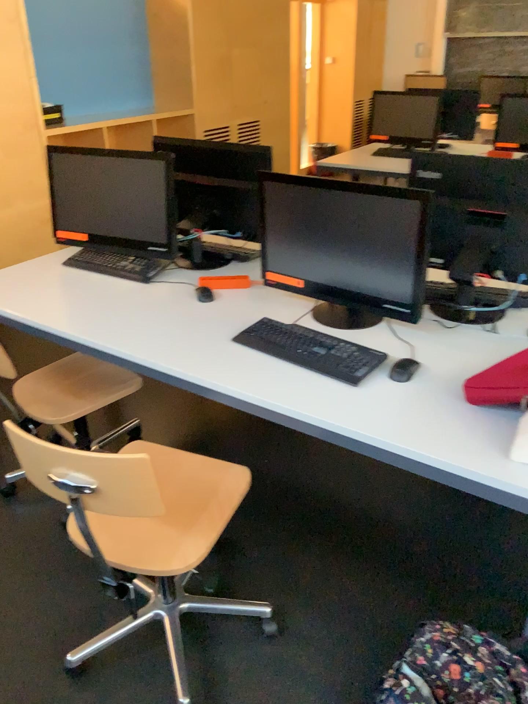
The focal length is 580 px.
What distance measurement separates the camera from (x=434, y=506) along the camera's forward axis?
2164 mm

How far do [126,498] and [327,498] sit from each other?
1.18 m

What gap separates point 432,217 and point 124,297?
1128mm

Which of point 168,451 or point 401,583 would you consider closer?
point 168,451

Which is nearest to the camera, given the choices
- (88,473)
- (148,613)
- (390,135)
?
(88,473)

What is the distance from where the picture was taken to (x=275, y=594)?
72.2 inches

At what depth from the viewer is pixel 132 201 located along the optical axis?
2236mm

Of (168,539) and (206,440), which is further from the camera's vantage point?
(206,440)

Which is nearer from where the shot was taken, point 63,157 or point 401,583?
point 401,583

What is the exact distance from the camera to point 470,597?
5.94ft

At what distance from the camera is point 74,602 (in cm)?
181

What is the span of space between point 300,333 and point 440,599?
36.5 inches

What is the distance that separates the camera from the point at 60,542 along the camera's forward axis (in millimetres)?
2045

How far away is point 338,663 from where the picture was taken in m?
1.62

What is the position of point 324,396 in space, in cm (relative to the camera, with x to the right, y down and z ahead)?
(16, 13, 152)

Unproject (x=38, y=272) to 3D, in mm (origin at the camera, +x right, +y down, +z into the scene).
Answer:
(-916, -294, 2385)

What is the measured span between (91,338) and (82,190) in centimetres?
78

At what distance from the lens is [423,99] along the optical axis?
4.50 m

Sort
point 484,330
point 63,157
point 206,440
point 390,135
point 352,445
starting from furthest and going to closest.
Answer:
point 390,135
point 206,440
point 63,157
point 484,330
point 352,445

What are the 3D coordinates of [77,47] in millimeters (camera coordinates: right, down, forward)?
(-1386, -2219, 4359)

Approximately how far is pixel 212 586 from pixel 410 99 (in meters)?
4.00

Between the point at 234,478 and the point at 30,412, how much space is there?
90 cm

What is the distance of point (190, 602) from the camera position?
5.43 ft
